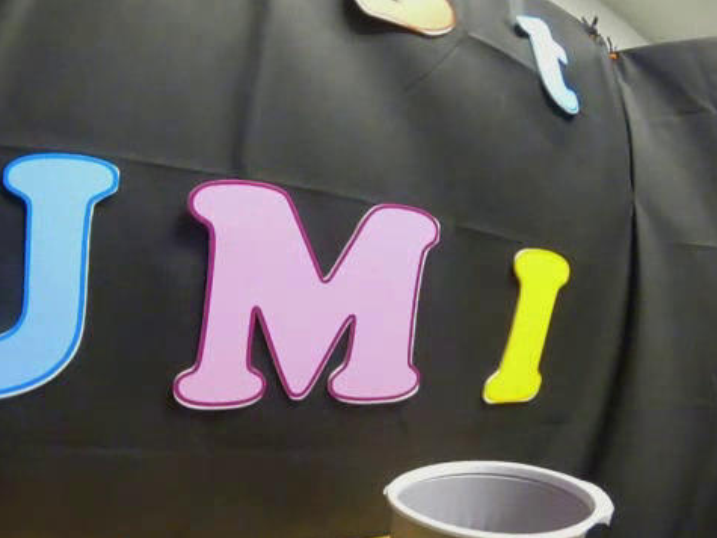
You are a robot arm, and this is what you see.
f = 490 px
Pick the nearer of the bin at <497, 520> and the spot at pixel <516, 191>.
bin at <497, 520>

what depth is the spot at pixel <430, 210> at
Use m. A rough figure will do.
0.61

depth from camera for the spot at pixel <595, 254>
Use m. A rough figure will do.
0.79

